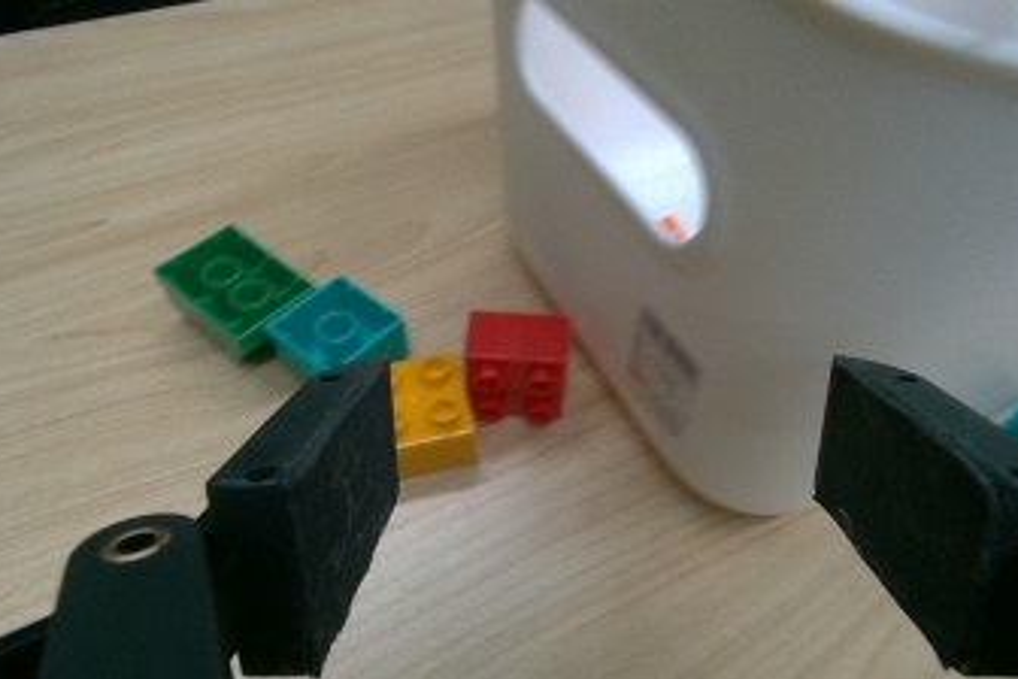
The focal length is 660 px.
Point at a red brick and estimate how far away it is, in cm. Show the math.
Pixel: (516, 365)
Opposite edges: (465, 366), (565, 366)
Size in the image = 565 - 465 = 100 px
Physical size ≈ 3.0 cm
Depth = focal length × physical size / size in the image = 660 × 3.0 / 100 = 19.8 cm
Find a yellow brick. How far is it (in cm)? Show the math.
Pixel: (434, 413)
Opposite edges: (429, 357), (439, 472)
Size in the image = √((439 - 429)² + (472 - 357)²) = 115 px
Physical size ≈ 3.6 cm
Depth = focal length × physical size / size in the image = 660 × 3.6 / 115 = 20.7 cm
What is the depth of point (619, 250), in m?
0.170
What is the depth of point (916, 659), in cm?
18.0
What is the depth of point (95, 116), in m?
0.309
